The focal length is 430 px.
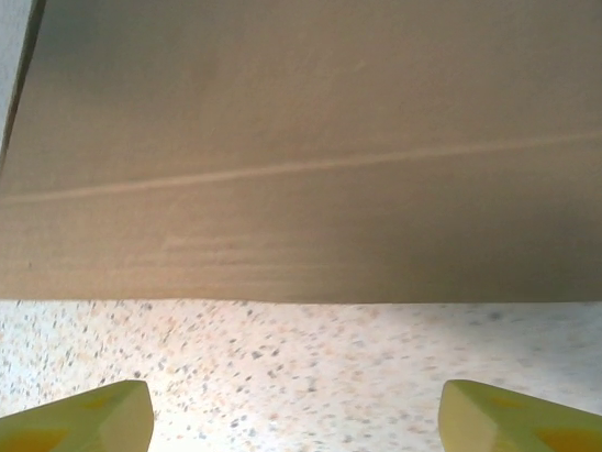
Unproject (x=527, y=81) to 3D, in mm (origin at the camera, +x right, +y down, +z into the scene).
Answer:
(76, -48, 147)

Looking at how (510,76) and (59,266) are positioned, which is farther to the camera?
(59,266)

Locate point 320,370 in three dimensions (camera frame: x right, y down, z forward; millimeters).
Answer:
(9, 67, 198)

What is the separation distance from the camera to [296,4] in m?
0.19

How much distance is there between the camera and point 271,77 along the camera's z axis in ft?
0.59

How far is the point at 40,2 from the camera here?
0.25m

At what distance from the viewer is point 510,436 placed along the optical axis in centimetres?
6.6

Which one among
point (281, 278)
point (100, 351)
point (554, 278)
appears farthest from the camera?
point (100, 351)

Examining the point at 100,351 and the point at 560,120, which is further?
the point at 100,351

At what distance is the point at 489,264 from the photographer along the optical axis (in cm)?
13.8

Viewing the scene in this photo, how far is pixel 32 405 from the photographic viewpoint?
0.24m

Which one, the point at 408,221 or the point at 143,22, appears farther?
the point at 143,22

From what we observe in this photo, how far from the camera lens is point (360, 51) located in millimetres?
170

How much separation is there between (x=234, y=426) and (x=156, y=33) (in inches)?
7.62

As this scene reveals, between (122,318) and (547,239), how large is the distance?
21.1 centimetres

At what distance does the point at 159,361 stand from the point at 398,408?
0.12m

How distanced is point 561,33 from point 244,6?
127 mm

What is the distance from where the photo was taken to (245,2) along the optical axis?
7.70 inches

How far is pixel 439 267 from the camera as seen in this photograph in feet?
0.47

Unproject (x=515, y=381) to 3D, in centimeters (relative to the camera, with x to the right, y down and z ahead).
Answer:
(8.7, 6.3, 17.3)

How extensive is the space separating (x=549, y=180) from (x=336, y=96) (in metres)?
0.08

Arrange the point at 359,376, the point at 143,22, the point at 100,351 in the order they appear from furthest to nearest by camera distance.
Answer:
the point at 100,351 → the point at 143,22 → the point at 359,376

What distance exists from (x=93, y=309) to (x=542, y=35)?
0.25 m
